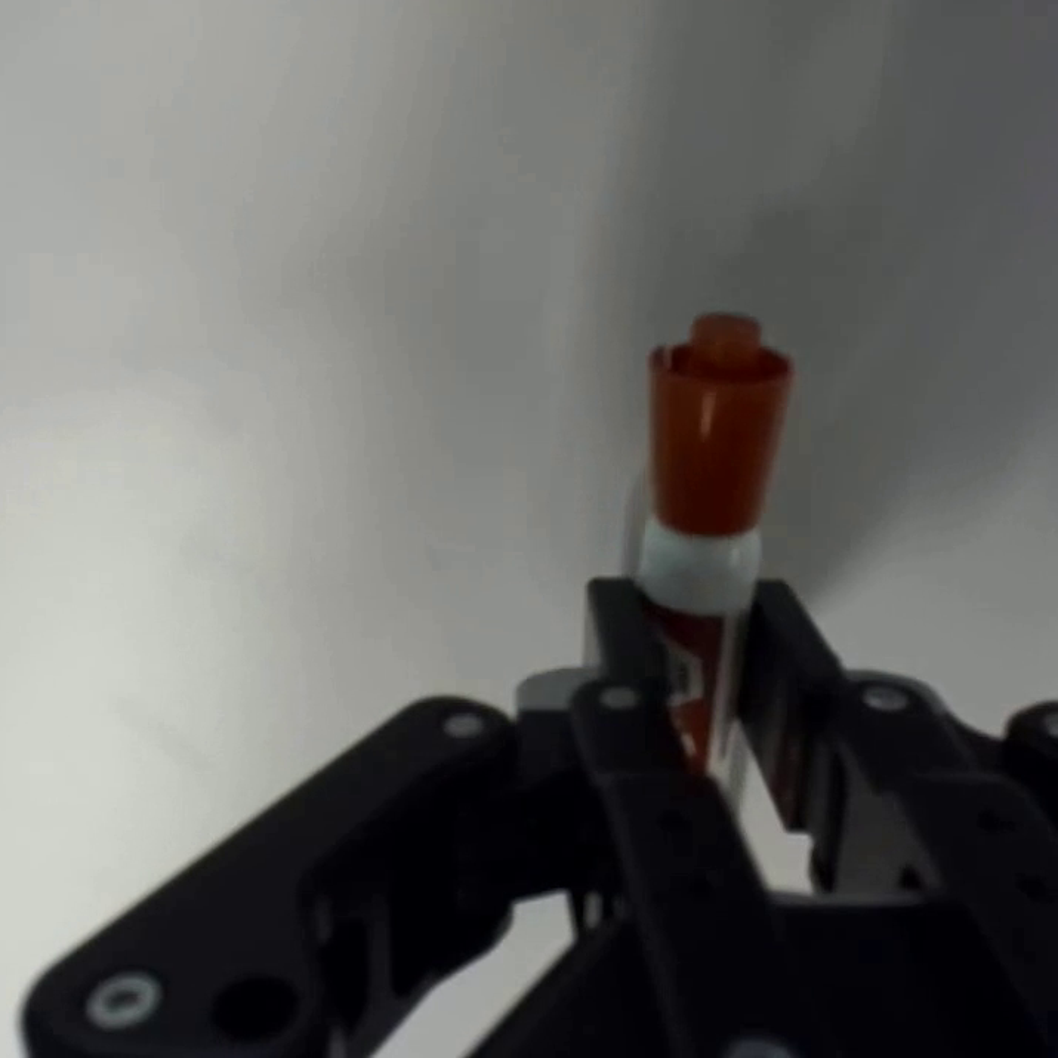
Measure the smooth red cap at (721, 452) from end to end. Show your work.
Real size ≈ 3.0 cm
Endpoints: (721, 314), (721, 534)
Size in pixels = 534 - 314 = 220 px
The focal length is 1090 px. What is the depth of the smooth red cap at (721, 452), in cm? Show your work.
Depth = focal length · real size / size in pixels = 1090 · 3.0 / 220 = 14.9 cm
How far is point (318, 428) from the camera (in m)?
0.179
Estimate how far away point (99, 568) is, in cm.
18.9
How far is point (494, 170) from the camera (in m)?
0.165
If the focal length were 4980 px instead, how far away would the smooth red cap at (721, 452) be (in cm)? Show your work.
Depth = focal length · real size / size in pixels = 4980 · 3.0 / 220 = 67.9 cm
